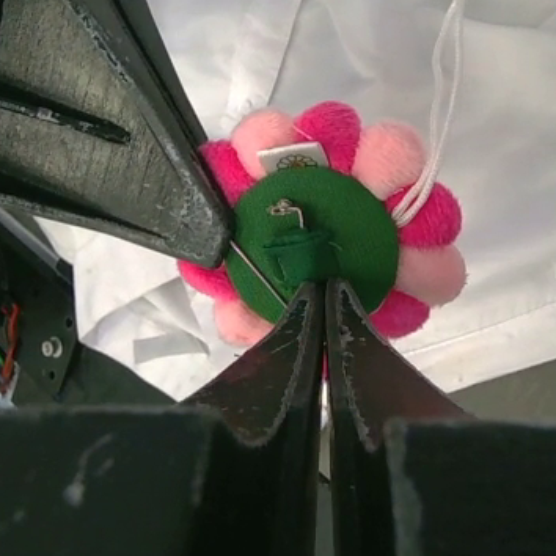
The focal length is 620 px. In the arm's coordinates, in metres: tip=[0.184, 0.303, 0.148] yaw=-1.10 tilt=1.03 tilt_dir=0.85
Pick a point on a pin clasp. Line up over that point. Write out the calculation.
Pin clasp: pixel (285, 208)
Spot straight below the gripper: (475, 271)
Offset right in the image ≈ -0.003 m
Offset up in the image ≈ 0.020 m
Image right, in the arm's axes = (cos(yaw), sin(yaw)) = (cos(-1.10), sin(-1.10)) = (0.454, -0.891)
Image up, in the arm's axes = (-sin(yaw), cos(yaw)) = (0.891, 0.454)
Move = offset right × image right + offset up × image up = -0.003 × (0.454, -0.891) + 0.020 × (0.891, 0.454) = (0.016, 0.012) m
New position = tip + move = (0.184, 0.303) + (0.016, 0.012) = (0.200, 0.315) m
Length of the move = √(0.016² + 0.012²) = 0.02000 m
Lined up before moving (within 0.02 m)? 0.02000 ≥ 0.02, so no
